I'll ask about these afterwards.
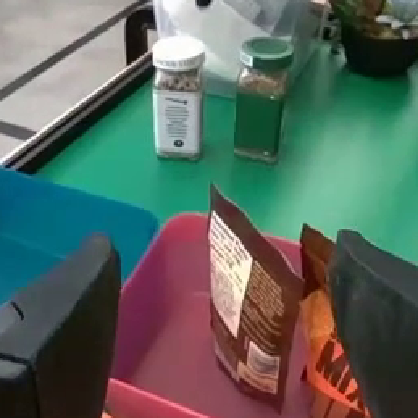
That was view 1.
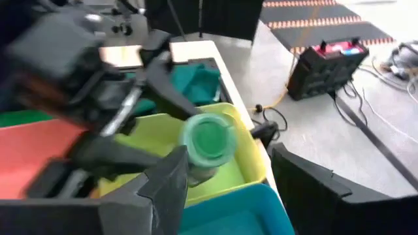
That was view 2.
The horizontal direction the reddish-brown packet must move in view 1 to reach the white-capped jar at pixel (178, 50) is left.
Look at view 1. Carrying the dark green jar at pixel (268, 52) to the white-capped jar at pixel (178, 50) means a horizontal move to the left in the frame.
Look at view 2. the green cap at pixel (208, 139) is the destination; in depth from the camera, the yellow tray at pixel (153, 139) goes closer
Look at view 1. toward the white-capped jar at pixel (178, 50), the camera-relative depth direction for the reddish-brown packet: farther
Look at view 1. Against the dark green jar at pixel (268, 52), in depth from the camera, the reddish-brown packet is closer.
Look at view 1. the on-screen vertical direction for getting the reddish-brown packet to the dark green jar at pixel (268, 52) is up
